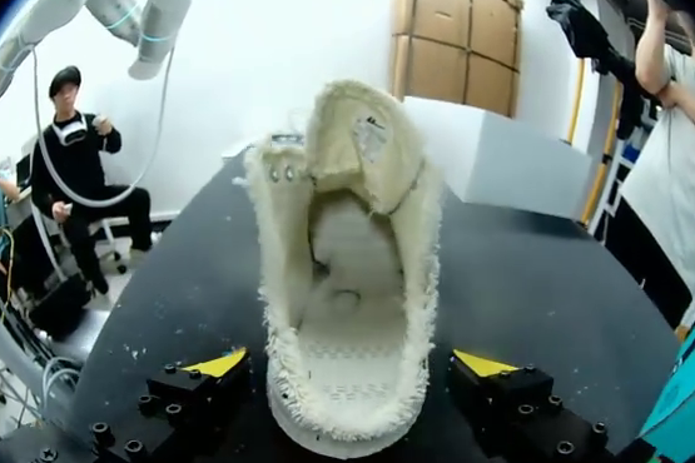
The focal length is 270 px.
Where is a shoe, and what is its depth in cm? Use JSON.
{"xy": [319, 192], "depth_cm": 19.8}
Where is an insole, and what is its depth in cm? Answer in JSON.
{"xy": [353, 328], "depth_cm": 14.9}
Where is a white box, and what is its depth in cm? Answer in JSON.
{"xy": [495, 159], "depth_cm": 32.3}
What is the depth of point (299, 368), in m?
0.088
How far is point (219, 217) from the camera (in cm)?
26.6
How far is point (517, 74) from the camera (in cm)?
107.2
